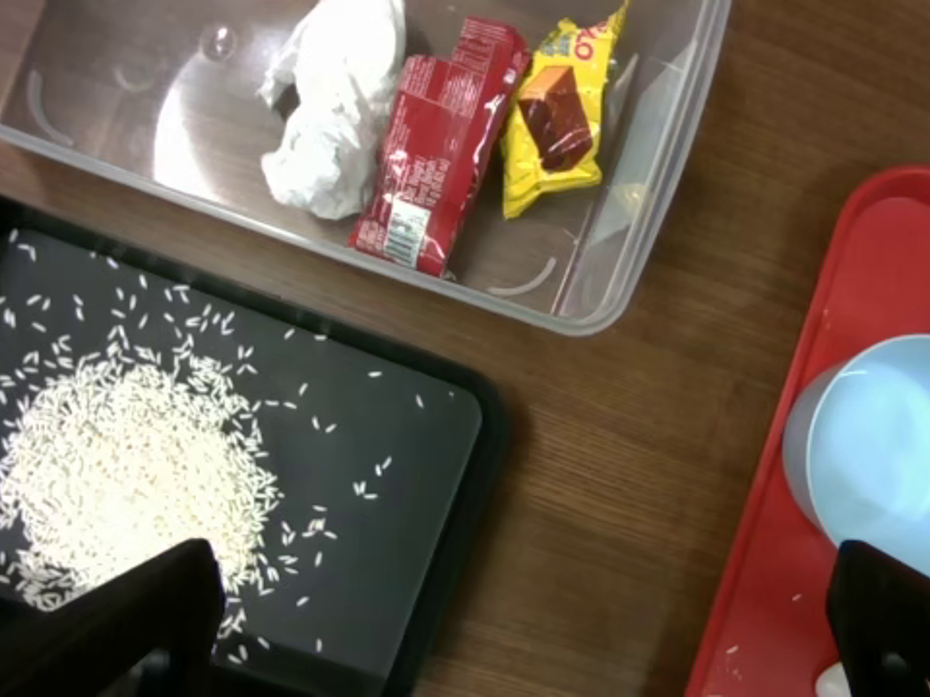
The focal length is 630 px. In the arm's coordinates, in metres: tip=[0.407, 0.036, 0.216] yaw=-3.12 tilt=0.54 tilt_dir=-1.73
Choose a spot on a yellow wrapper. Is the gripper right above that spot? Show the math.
Yellow wrapper: at (557, 109)
Where the gripper would land: (479, 448)
Gap right in the image ≈ 0.030 m
Gap up in the image ≈ 0.155 m
Image right, in the arm's axes = (cos(yaw), sin(yaw)) = (cos(-3.12), sin(-3.12)) = (-1.000, -0.022)
Image up, in the arm's axes = (-sin(yaw), cos(yaw)) = (0.022, -1.000)
Move = gap right * image right + gap up * image up = 0.030 * (-1.000, -0.022) + 0.155 * (0.022, -1.000) = (-0.027, -0.156) m
New position = tip + move = (0.407, 0.036) + (-0.027, -0.156) = (0.380, -0.120) m
Distance to move = sqrt((-0.027)^2 + (-0.156)^2) = 0.158 m
Lined up (within 0.02 m)? 0.158 >= 0.02, so no
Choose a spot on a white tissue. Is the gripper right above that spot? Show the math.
White tissue: at (341, 55)
Where the gripper would land: (479, 448)
Gap right in the image ≈ -0.065 m
Gap up in the image ≈ 0.175 m
Image right, in the arm's axes = (cos(yaw), sin(yaw)) = (cos(-3.12), sin(-3.12)) = (-1.000, -0.022)
Image up, in the arm's axes = (-sin(yaw), cos(yaw)) = (0.022, -1.000)
Move = gap right * image right + gap up * image up = -0.065 * (-1.000, -0.022) + 0.175 * (0.022, -1.000) = (0.069, -0.174) m
New position = tip + move = (0.407, 0.036) + (0.069, -0.174) = (0.476, -0.138) m
Distance to move = sqrt(0.069^2 + (-0.174)^2) = 0.187 m
Lined up (within 0.02 m)? 0.187 >= 0.02, so no
